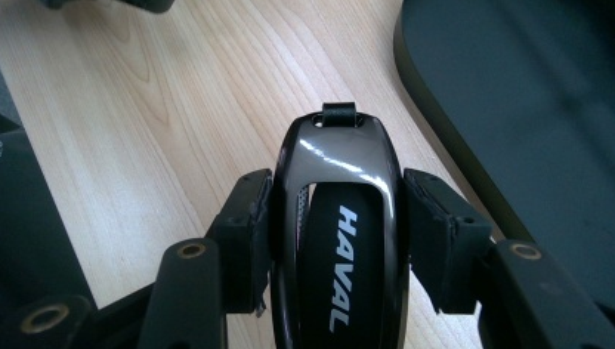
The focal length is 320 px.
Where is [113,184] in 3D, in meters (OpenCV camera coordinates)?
(-0.143, 0.007, 0.237)

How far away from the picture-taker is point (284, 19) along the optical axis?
0.252 meters

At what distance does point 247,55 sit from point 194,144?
0.080 m

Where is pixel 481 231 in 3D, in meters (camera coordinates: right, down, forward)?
(0.037, 0.012, 0.068)

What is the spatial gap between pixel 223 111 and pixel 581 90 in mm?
261

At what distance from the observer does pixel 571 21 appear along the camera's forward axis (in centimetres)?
23.7

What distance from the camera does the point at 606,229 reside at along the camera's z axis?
0.211 m

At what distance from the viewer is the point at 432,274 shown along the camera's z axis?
7.7 cm

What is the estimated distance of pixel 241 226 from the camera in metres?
0.071

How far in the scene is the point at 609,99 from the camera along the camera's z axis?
226mm

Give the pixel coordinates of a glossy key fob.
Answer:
[337,221]

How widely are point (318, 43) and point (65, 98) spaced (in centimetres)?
20.2

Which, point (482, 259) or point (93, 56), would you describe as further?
point (93, 56)

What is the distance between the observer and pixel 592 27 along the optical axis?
0.771 ft

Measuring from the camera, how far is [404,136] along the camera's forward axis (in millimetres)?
231

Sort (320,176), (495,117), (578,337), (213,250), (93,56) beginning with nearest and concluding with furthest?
(578,337), (213,250), (320,176), (495,117), (93,56)

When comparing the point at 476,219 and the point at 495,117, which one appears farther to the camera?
the point at 495,117

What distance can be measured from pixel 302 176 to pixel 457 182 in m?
0.170
